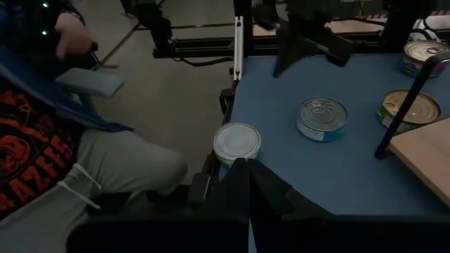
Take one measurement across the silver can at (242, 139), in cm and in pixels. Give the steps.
Physical span ≈ 8.1 cm
Opposite edges: (214, 149), (259, 134)
Apparent span = √((259 − 214)² + (149 − 134)²) = 47 px
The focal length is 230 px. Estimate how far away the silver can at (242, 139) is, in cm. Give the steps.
Distance from the camera = focal length × physical span ÷ apparent span = 230 × 8.1 ÷ 47 = 39.6 cm
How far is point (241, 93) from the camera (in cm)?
51.1
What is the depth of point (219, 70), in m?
1.990
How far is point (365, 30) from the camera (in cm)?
59.9
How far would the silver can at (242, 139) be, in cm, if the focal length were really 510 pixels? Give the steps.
Distance from the camera = focal length × physical span ÷ apparent span = 510 × 8.1 ÷ 47 = 87.9 cm
